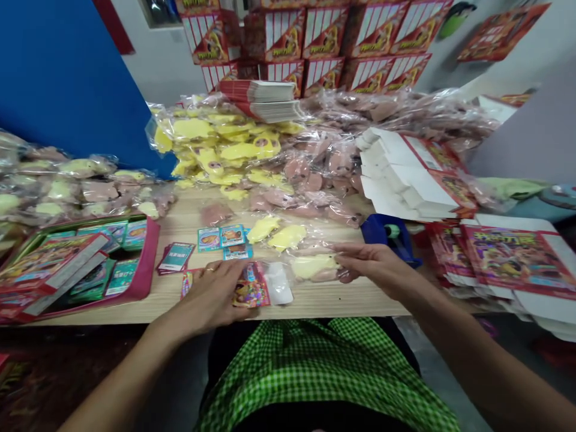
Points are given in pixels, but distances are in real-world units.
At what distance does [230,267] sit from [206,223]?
0.221m

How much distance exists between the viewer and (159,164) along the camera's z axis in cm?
54.3

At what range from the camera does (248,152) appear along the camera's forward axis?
52.4cm

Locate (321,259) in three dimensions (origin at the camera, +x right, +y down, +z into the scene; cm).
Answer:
(5.3, 9.7, 32.5)

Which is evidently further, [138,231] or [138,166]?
[138,166]

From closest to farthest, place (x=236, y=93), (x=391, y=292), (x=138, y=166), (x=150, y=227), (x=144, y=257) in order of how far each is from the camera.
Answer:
(x=391, y=292)
(x=144, y=257)
(x=150, y=227)
(x=236, y=93)
(x=138, y=166)

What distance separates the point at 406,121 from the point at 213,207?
2.109 ft

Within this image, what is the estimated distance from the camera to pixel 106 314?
0.295m

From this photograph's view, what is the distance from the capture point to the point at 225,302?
0.850ft

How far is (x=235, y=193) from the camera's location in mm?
555

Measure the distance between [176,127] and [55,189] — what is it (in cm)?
40.8

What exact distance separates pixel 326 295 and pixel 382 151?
462 millimetres

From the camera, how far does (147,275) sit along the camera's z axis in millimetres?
336

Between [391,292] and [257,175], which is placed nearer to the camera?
[391,292]

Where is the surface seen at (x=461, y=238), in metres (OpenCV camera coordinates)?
(0.334, 0.060, 0.426)

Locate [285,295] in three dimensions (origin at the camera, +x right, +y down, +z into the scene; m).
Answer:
(-0.006, 0.191, 0.343)

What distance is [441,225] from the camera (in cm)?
45.5

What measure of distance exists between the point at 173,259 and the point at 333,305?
346mm

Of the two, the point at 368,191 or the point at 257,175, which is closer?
the point at 368,191

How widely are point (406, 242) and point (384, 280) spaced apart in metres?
0.187

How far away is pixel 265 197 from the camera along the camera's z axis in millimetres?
529

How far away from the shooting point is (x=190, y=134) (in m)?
0.460

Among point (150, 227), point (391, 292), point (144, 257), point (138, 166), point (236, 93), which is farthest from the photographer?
point (138, 166)
